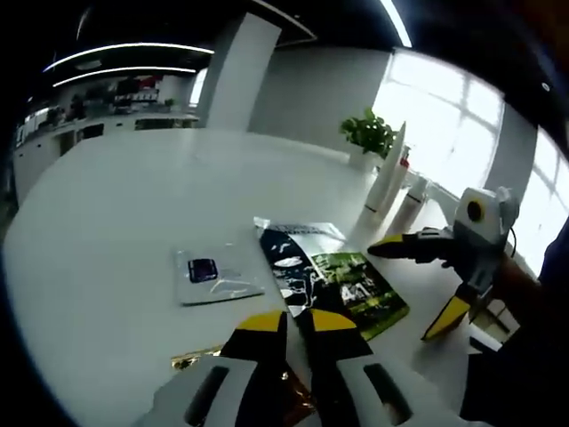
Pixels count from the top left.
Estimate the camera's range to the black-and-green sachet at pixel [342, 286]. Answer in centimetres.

about 15.9cm

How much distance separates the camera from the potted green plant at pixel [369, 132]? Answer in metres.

about 0.847m

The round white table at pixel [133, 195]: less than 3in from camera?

nope

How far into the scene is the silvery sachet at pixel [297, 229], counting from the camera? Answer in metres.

about 0.222m

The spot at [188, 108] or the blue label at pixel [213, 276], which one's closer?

the blue label at pixel [213, 276]

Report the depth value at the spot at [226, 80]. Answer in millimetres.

about 1880mm

